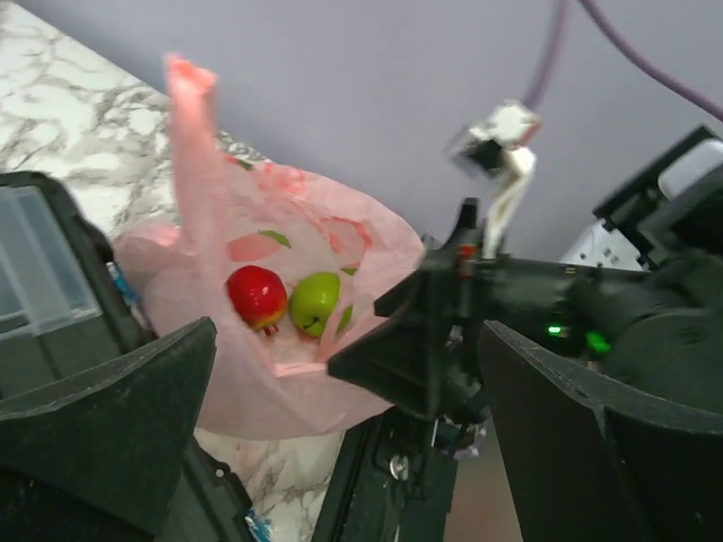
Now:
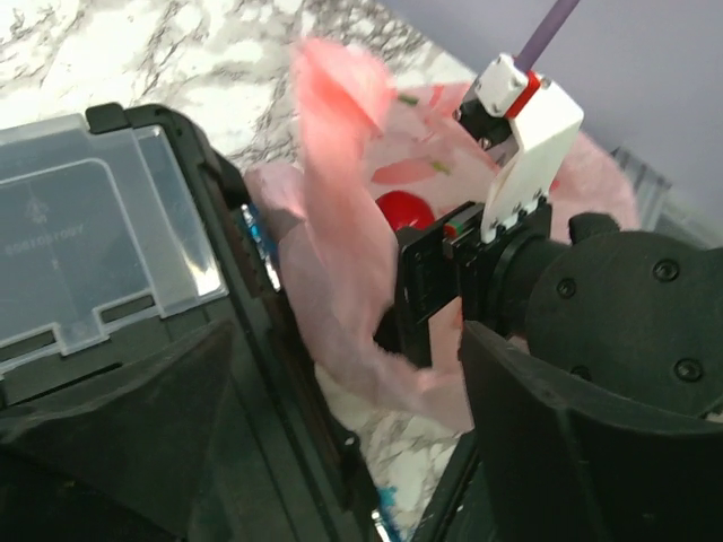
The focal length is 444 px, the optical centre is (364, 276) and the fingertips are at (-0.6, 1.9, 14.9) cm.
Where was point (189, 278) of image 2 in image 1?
[62, 301]
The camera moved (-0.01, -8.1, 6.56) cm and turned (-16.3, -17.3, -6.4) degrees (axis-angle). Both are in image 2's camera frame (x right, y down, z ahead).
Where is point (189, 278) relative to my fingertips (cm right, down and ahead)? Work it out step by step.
In image 1: (62, 301)
Lens distortion: small
Corrected for the turn = (62, 301) rotated by (16.3, 17.3, 6.4) degrees = (229, 154)
Shift in y = 154 − 278 = -124 px
Pixels from centre = 154 − 276 = -122 px
Depth = (focal length × move down − pixels from centre × move ahead) / shift = (444 × (-8.1) − (-122) × 6.56) / (-124) = (-3596.4 − (-800.32)) / (-124) = -2796.08 / (-124) = 22.5 cm
Right of the camera = (x − centre x) × depth / focal length = (189 − 364) × 22.5 / 444 = -8.9 cm
Down from the camera = (y − centre y) × depth / focal length = (278 − 276) × 22.5 / 444 = 0.1 cm
Offset = (right, down, depth) − fingertips = (-8.9, 0.1, 22.5) − (-0.6, 1.9, 14.9) = (-8.3, -1.8, 7.6) cm
Is that point where the fingertips would close? no
